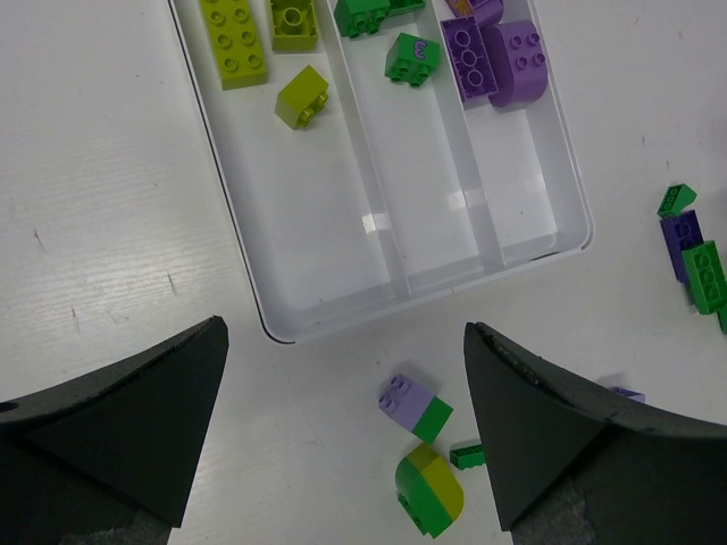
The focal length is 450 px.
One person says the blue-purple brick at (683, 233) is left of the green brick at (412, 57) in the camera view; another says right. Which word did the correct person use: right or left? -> Right.
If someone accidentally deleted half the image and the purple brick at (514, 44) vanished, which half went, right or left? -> Right.
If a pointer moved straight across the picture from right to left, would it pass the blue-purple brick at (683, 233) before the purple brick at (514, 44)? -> Yes.
